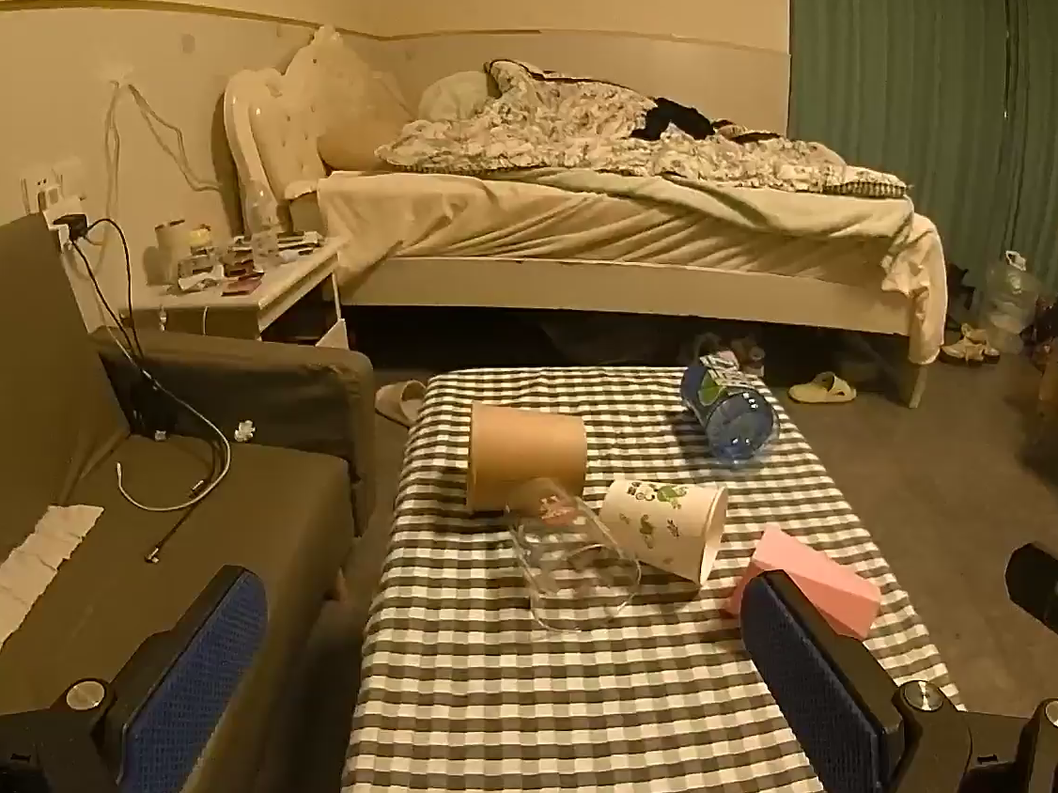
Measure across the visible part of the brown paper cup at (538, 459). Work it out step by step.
Real span ≈ 8.7 cm
Edge pixels: (469, 456), (585, 462)
Span in the image = sqrt((585 - 469)^2 + (462 - 456)^2) = 116 px
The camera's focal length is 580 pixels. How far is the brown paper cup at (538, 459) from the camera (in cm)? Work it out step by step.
Depth = focal length * real span / span in the image = 580 * 8.7 / 116 = 43.5 cm
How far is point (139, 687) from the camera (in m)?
0.070
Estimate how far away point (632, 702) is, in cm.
31.1
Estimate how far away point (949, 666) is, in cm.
76.3
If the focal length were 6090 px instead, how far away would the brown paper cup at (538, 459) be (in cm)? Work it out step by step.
Depth = focal length * real span / span in the image = 6090 * 8.7 / 116 = 456.7 cm
